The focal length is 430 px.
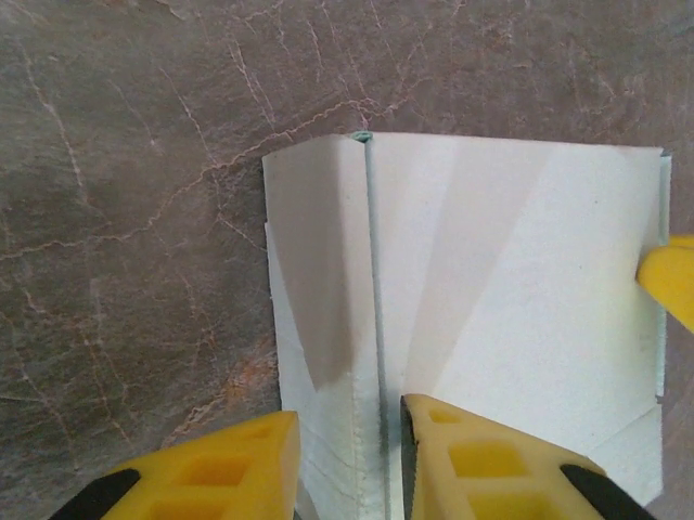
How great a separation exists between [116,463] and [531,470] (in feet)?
0.302

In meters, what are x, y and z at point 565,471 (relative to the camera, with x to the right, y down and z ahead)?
(0.032, 0.030, 0.060)

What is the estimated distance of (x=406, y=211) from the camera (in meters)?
0.089

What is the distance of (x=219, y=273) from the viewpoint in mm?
111

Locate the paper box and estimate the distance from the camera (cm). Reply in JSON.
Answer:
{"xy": [510, 293], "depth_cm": 11.3}

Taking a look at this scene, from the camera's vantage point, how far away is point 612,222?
14.1cm

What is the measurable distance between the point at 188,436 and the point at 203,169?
6.8cm

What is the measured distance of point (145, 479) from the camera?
62 mm

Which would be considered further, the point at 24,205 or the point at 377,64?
the point at 377,64

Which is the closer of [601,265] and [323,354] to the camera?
[323,354]

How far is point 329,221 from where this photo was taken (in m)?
0.085

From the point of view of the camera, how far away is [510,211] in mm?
109

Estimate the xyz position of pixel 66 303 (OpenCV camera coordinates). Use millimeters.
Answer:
(-60, 9, 92)

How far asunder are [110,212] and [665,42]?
30.6 centimetres

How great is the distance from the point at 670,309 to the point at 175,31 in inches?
6.77

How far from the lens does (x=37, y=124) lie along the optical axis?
0.087 m

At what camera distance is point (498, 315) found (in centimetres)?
11.1

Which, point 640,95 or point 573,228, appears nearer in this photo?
point 573,228
